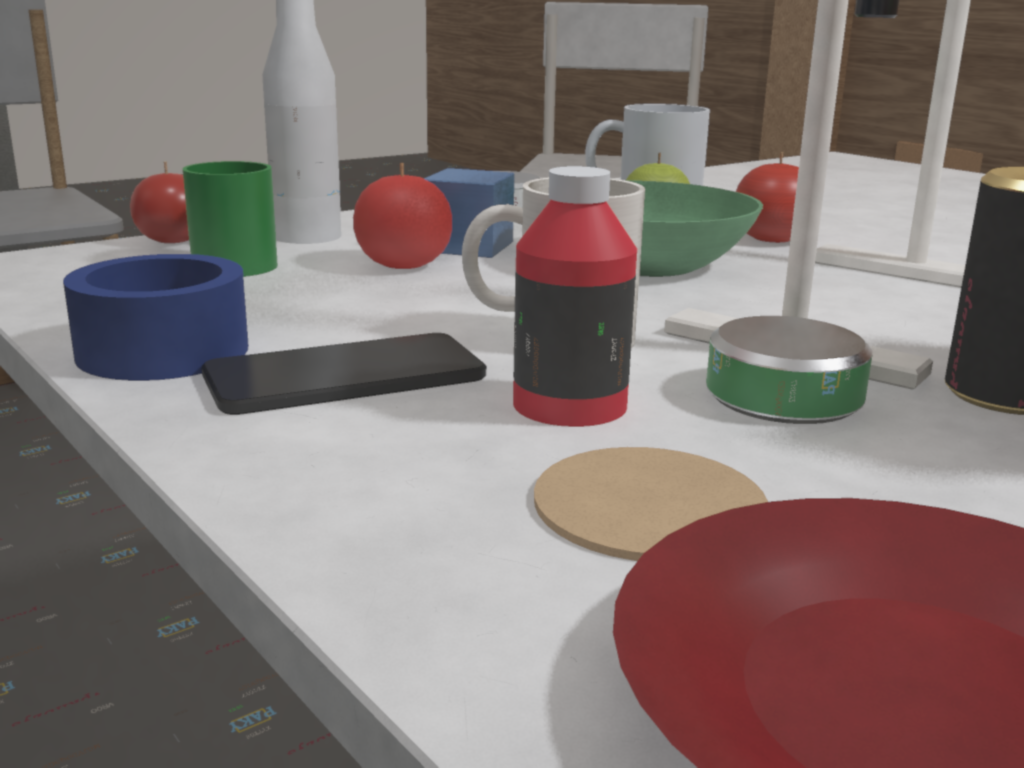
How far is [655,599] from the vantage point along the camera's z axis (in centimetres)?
33.7

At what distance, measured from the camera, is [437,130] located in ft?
18.50

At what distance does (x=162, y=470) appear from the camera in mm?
463

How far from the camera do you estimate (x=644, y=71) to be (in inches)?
166.34

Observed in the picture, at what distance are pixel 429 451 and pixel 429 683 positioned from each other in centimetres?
17.6

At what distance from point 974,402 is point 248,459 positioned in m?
0.38

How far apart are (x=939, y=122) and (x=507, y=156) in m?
4.49

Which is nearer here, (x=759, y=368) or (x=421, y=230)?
(x=759, y=368)

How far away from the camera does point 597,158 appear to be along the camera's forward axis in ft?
9.00

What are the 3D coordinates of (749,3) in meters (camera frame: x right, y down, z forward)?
(0.863, -1.383, 3.715)

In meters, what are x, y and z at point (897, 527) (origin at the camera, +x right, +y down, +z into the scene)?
(0.146, 0.055, 0.388)

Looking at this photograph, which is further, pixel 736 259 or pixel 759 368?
pixel 736 259

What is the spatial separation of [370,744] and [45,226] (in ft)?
5.79

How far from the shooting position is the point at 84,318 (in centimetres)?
56.3

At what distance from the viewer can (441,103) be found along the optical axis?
18.219 feet

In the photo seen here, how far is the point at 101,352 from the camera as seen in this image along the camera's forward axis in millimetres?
565

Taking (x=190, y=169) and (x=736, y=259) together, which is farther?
(x=736, y=259)
